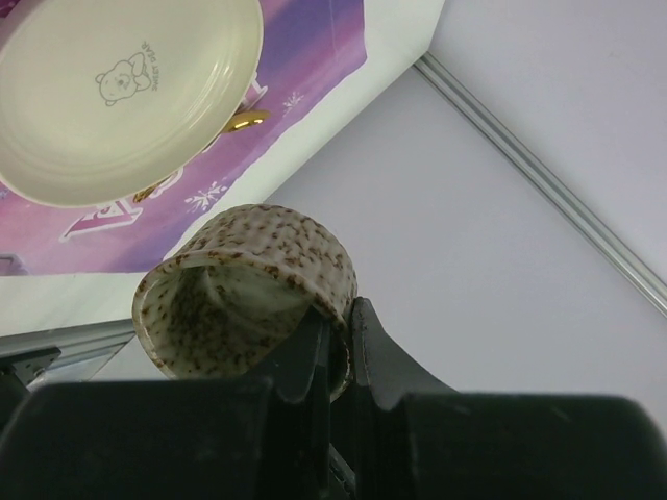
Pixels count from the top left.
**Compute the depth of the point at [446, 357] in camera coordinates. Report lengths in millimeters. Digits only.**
739

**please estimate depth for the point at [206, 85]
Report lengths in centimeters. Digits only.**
33.1

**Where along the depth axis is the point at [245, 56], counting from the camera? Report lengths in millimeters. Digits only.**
319

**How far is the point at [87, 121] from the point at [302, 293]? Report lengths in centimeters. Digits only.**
24.8

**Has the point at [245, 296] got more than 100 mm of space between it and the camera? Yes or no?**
yes

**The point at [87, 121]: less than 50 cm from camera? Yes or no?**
yes

